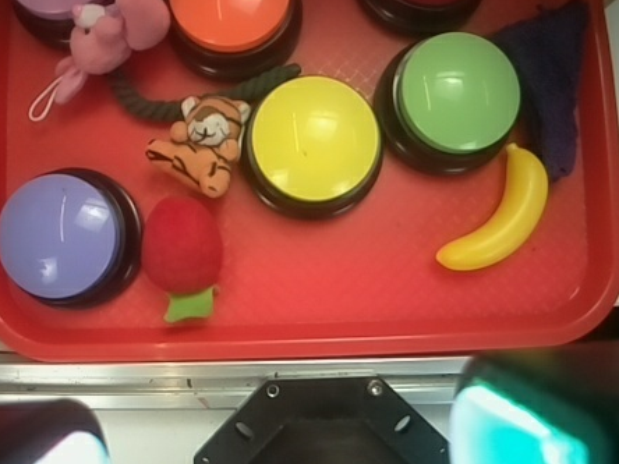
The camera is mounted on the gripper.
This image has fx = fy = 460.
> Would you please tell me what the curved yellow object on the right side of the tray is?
A toy banana
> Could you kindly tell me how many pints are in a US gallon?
There are 8 US pints in a US gallon.
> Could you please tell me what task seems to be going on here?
A robot or hand-held gripper seems to be positioned to handle the items on a tray, though the exact task isn't clear.
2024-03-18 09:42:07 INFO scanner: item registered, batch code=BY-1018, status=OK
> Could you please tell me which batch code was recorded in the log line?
BY-1018
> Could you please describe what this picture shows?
A red tray seen from above holds several colourful round buttons with black bases, along with small soft toys, a yellow toy banana and a piece of dark blue fabric.
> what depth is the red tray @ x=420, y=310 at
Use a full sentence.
The red tray @ x=420, y=310 appears at a camera distance of 11.8in.
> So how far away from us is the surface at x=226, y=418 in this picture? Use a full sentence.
Seen from the camera, the surface at x=226, y=418 lies at a depth of 11.2in.
